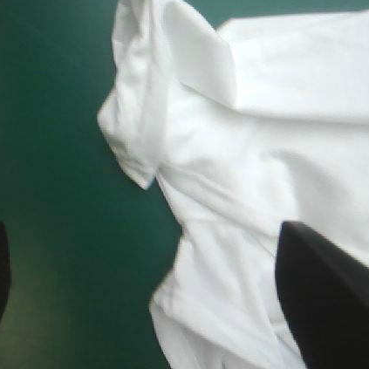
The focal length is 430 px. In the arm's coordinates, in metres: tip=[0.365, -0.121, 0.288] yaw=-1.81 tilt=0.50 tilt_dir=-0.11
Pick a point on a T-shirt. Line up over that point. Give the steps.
T-shirt: at (285, 124)
Going straight down, the gripper lands at: (164, 216)
Error right in the picture ≈ 0.093 m
Error up in the picture ≈ 0.066 m
Picture right, in the arm's axes = (cos(yaw), sin(yaw)) = (cos(-1.81), sin(-1.81)) = (-0.237, -0.972)
Picture up, in the arm's axes = (-sin(yaw), cos(yaw)) = (0.972, -0.237)
Move = error right * picture right + error up * picture up = 0.093 * (-0.237, -0.972) + 0.066 * (0.972, -0.237) = (0.042, -0.106) m
Goal = tip + move = (0.365, -0.121) + (0.042, -0.106) = (0.407, -0.227) m
Distance to move = sqrt(0.042^2 + (-0.106)^2) = 0.114 m
Lined up before moving (within 0.02 m)? 0.114 >= 0.02, so no
